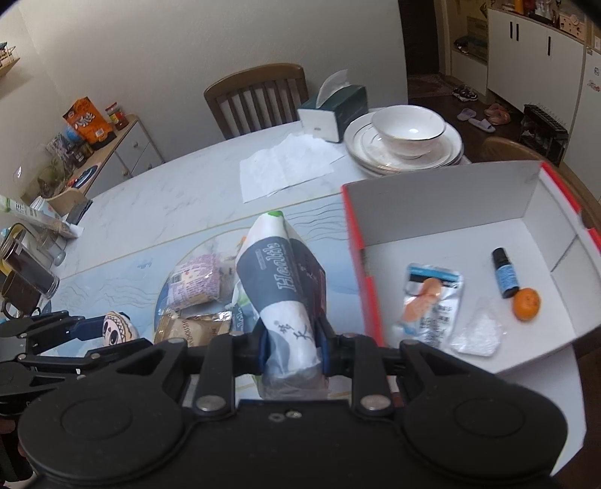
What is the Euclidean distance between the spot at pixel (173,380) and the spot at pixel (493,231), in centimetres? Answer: Around 40.8 cm.
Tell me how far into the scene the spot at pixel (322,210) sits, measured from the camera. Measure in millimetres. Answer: Around 422 mm.
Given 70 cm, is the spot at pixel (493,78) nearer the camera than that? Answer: No.
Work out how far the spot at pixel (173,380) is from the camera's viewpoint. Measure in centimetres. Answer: Around 6.9 cm.
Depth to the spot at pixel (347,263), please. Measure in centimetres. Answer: Around 35.5 cm.
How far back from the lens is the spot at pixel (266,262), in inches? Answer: Around 5.2 in.
